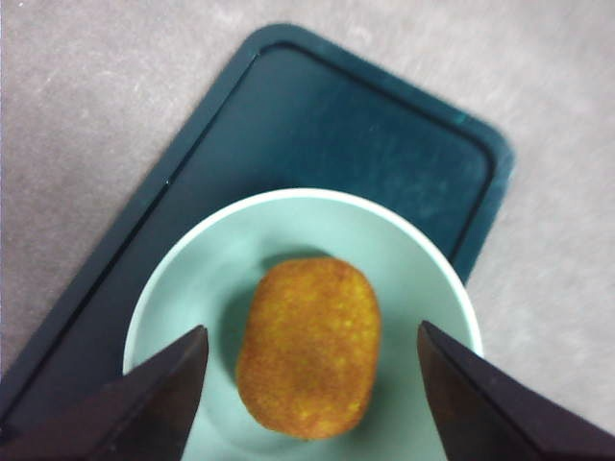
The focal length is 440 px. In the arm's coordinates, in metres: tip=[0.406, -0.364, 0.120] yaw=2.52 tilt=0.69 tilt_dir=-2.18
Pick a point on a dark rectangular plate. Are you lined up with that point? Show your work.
Dark rectangular plate: at (298, 114)
Spot straight below the gripper: (318, 347)
Offset right in the image ≈ -0.010 m
Offset up in the image ≈ 0.127 m
Image right, in the arm's axes = (cos(yaw), sin(yaw)) = (cos(2.52), sin(2.52)) = (-0.813, 0.582)
Image up, in the arm's axes = (-sin(yaw), cos(yaw)) = (-0.582, -0.813)
Move = offset right × image right + offset up × image up = -0.010 × (-0.813, 0.582) + 0.127 × (-0.582, -0.813) = (-0.066, -0.109) m
New position = tip + move = (0.406, -0.364) + (-0.066, -0.109) = (0.340, -0.473) m
Length of the move = √((-0.066)² + (-0.109)²) = 0.127 m
Lined up (within 0.02 m)? 0.127 ≥ 0.02, so no
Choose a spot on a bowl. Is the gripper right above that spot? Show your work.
Bowl: at (204, 282)
Spot straight below the gripper: (318, 347)
Offset right in the image ≈ -0.048 m
Offset up in the image ≈ 0.027 m
Image right, in the arm's axes = (cos(yaw), sin(yaw)) = (cos(2.52), sin(2.52)) = (-0.813, 0.582)
Image up, in the arm's axes = (-sin(yaw), cos(yaw)) = (-0.582, -0.813)
Move = offset right × image right + offset up × image up = -0.048 × (-0.813, 0.582) + 0.027 × (-0.582, -0.813) = (0.023, -0.050) m
New position = tip + move = (0.406, -0.364) + (0.023, -0.050) = (0.429, -0.414) m
Length of the move = √(0.023² + (-0.050)²) = 0.055 m
Lined up (within 0.02 m)? 0.055 ≥ 0.02, so no
